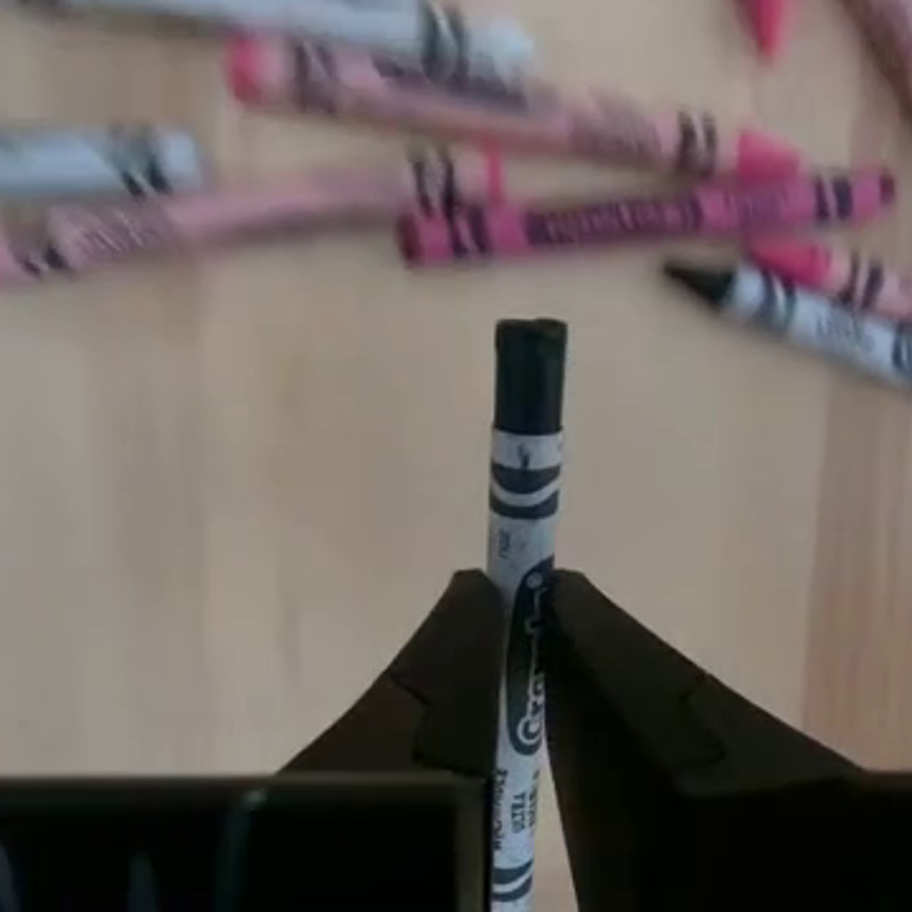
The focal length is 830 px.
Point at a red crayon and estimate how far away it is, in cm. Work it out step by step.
Position in the image: (710, 211)
Edge pixels: (401, 241), (893, 193)
Size in pixels = √((893 - 401)² + (241 - 193)²) = 494 px
Real size ≈ 8.2 cm
Distance = focal length × real size / size in pixels = 830 × 8.2 / 494 = 13.8 cm
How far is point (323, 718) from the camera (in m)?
0.144
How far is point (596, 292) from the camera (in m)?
0.138
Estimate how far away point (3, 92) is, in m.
0.123
